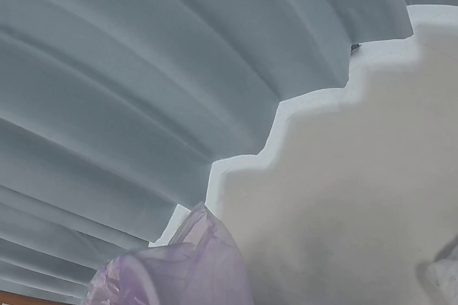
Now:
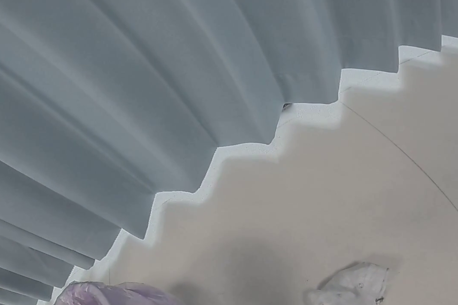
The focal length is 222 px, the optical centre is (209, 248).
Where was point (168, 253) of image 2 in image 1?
[231, 228]
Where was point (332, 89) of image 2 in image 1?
[406, 22]
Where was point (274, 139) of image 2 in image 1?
[348, 83]
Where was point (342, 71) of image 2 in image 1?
[408, 8]
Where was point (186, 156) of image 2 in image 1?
[246, 109]
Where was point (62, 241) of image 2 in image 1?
[112, 223]
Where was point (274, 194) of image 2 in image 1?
[361, 143]
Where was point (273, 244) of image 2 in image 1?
[369, 204]
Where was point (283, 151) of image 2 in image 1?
[361, 95]
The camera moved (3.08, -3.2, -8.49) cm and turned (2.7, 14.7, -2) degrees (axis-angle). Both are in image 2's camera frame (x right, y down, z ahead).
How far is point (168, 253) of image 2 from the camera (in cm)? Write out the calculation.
Match in image 1: (231, 228)
Lens distortion: small
Corrected for the turn = (231, 228) rotated by (-2.7, -14.7, 2) degrees = (174, 238)
Disparity in y = 238 - 253 = -15 px
Pixels from centre = 238 - 248 = -10 px
Depth = (focal length * move down - pixels from centre * move ahead) / disparity = (222 * (-3.2) - (-10) * (-8.49)) / (-15) = (-710.4 - 84.9) / (-15) = -795.3 / (-15) = 53.0 cm
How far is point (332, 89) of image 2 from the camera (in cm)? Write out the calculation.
Match in image 1: (406, 22)
Lens distortion: too large to triangulate
Estimated depth: about 35.2 cm
